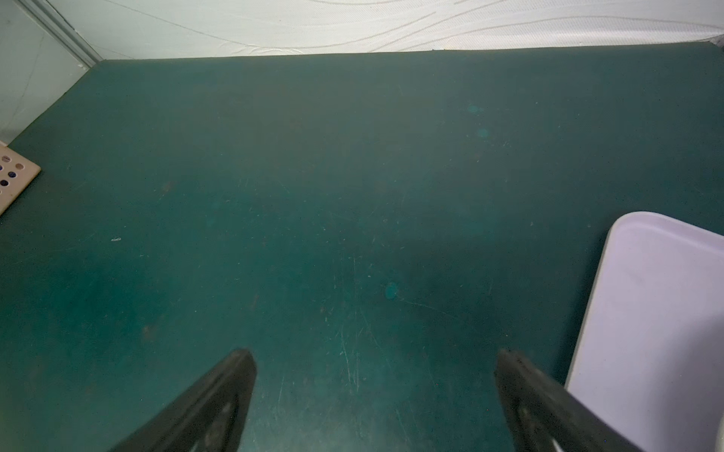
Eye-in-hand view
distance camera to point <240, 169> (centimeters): 36
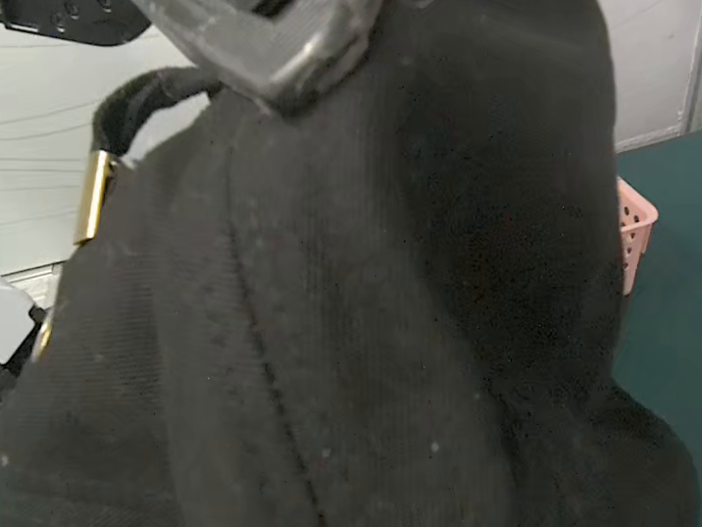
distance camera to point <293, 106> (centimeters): 10
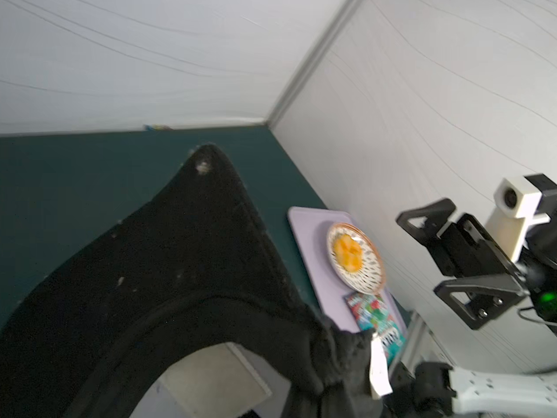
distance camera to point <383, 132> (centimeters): 78
